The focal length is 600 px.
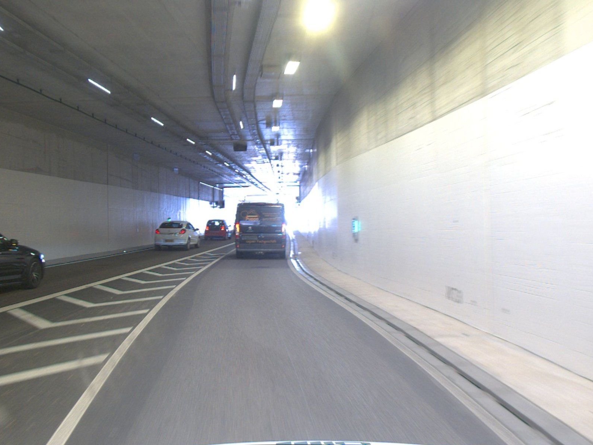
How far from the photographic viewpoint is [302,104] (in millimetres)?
19596

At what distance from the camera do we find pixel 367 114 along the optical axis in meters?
14.3

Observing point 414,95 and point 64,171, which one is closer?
point 414,95

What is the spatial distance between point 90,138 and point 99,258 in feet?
18.5

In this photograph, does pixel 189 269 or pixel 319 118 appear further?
pixel 319 118

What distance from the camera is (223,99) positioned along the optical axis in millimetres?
17871

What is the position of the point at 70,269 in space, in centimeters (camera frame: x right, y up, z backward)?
(-708, -141, -1869)

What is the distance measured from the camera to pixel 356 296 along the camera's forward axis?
1189cm

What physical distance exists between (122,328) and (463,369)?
474 cm

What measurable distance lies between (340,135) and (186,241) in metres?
13.9

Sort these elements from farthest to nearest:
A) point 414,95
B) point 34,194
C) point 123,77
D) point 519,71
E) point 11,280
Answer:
point 34,194 → point 123,77 → point 11,280 → point 414,95 → point 519,71

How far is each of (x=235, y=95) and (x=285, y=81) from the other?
2216mm

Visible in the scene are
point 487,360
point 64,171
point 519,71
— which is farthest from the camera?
point 64,171

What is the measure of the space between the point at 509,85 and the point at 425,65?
328 cm

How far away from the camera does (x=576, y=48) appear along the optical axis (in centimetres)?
585

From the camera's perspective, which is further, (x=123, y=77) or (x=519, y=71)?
(x=123, y=77)

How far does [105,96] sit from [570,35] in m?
14.1

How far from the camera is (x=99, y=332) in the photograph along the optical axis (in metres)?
8.15

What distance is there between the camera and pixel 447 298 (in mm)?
9596

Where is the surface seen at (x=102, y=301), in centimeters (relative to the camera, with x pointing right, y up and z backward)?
(-369, -143, -1137)

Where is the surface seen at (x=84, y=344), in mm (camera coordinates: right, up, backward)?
(-2631, -1438, -7416)

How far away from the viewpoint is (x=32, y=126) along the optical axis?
21.0 meters

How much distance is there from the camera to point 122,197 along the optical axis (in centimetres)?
3062
